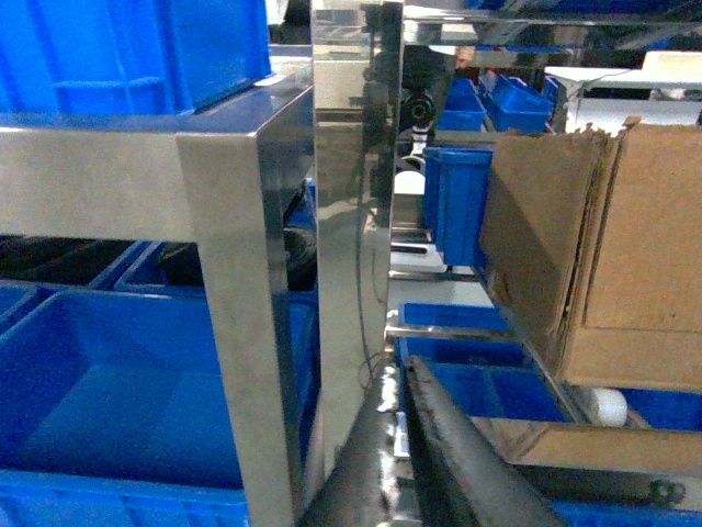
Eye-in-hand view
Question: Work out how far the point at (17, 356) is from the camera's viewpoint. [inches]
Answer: 25.7

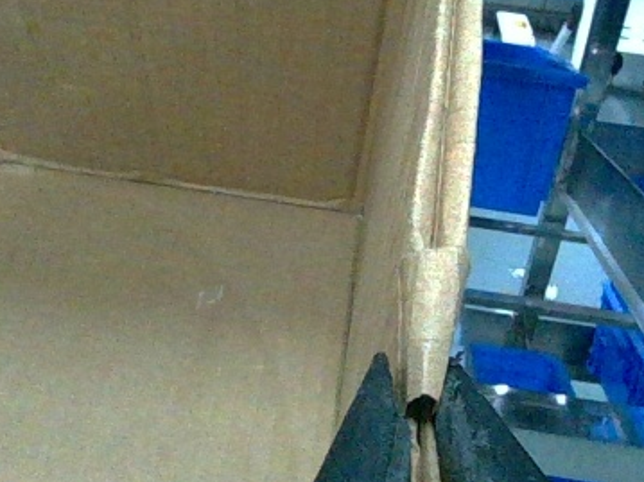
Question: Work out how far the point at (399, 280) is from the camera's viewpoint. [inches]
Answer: 4.4

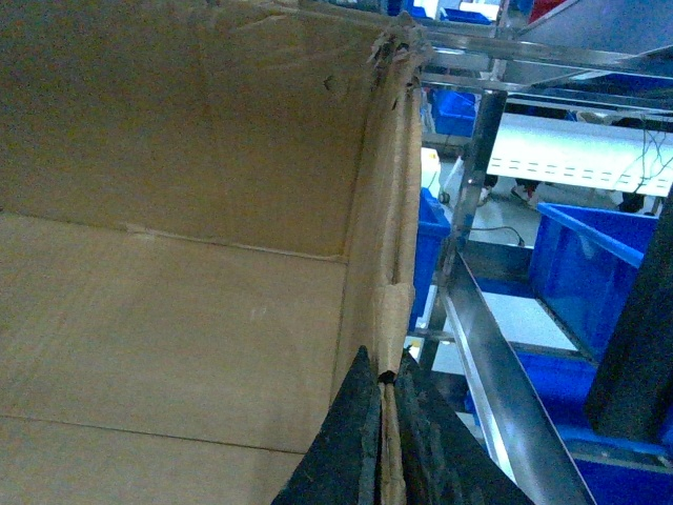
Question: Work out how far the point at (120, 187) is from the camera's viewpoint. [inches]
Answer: 11.9

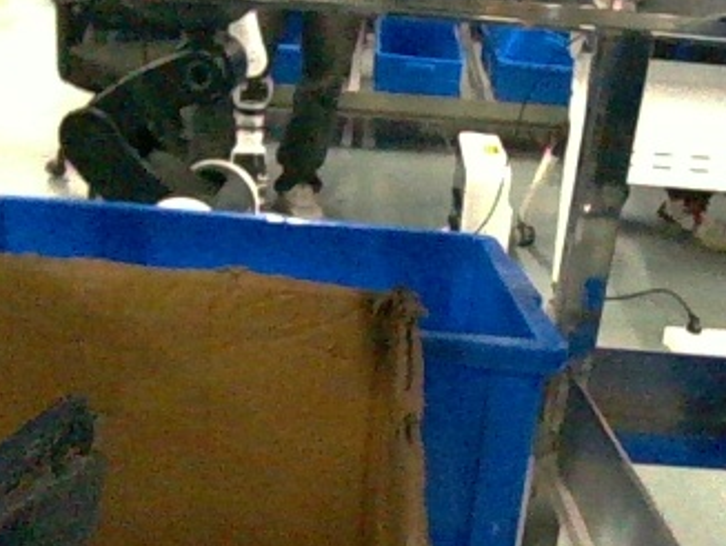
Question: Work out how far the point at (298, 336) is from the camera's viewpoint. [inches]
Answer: 19.1

